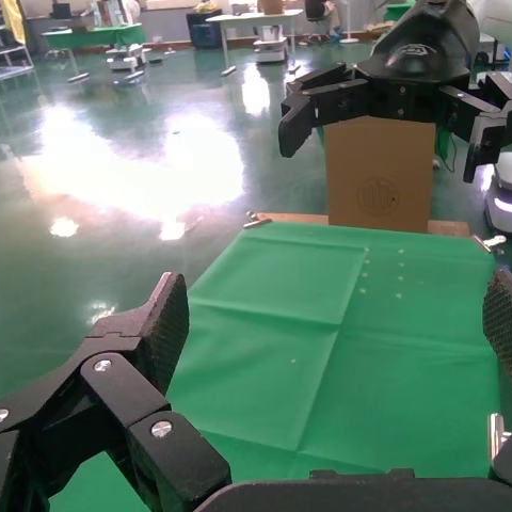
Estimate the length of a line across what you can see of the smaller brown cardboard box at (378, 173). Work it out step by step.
True size ≈ 39.2 cm
Edges: (326, 171), (432, 176)
Size in the image = sqrt((432 - 326)^2 + (176 - 171)^2) = 106 px
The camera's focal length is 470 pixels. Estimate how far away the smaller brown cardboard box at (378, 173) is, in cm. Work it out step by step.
Depth = focal length * true size / size in the image = 470 * 39.2 / 106 = 173.8 cm
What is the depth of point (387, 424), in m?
0.66
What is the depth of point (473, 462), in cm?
61.2
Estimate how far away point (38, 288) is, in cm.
212.3
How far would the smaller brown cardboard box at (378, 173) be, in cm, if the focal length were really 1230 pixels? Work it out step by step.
Depth = focal length * true size / size in the image = 1230 * 39.2 / 106 = 454.9 cm
